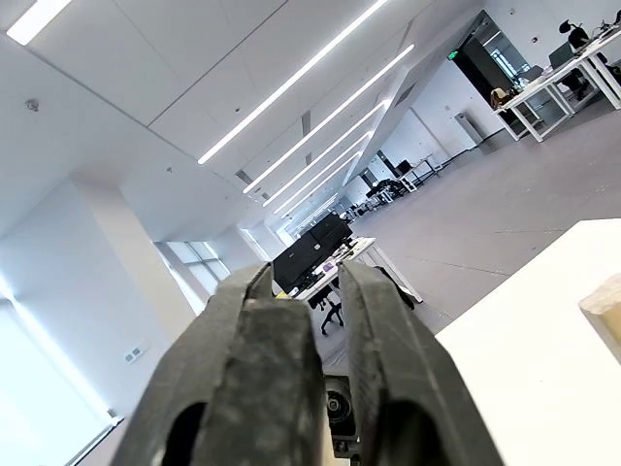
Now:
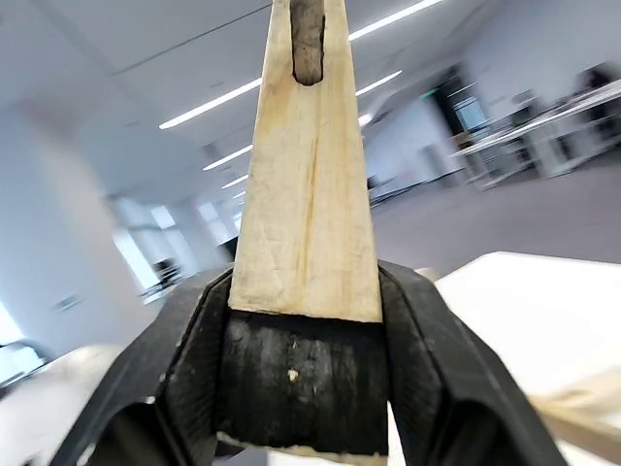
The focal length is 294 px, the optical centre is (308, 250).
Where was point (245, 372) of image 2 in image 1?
moved
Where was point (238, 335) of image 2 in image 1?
moved
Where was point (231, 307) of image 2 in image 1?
moved
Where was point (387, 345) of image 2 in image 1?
on the gripper
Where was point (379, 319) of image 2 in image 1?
moved
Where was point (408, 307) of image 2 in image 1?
on the gripper
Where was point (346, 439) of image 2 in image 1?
moved
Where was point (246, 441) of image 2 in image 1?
on the gripper
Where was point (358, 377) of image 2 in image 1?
moved
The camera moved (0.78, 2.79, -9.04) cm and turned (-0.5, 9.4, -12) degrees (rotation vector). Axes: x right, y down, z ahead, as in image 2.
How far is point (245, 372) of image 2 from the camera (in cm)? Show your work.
Same point in image 1: it moved, so can't triangulate
Estimated depth: about 7.1 cm
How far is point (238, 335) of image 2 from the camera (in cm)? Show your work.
Same point in image 1: it moved, so can't triangulate
Estimated depth: about 7.3 cm
